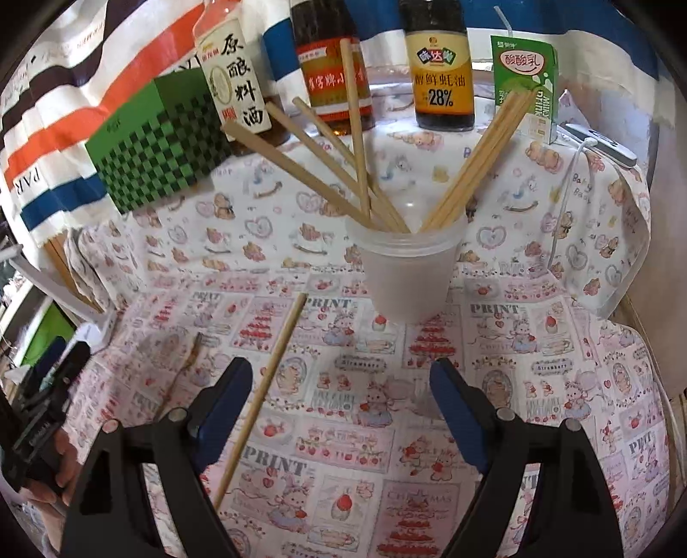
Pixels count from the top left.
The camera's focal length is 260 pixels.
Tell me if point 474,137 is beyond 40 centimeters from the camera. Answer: no
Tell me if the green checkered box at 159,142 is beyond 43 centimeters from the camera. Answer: no
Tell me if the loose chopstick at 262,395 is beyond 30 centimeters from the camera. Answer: no
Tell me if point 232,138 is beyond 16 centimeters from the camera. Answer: yes
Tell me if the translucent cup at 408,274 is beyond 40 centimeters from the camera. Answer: no
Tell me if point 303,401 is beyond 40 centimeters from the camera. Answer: no
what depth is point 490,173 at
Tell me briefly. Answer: Measured from the camera, point 490,173 is 19.6 centimeters away.
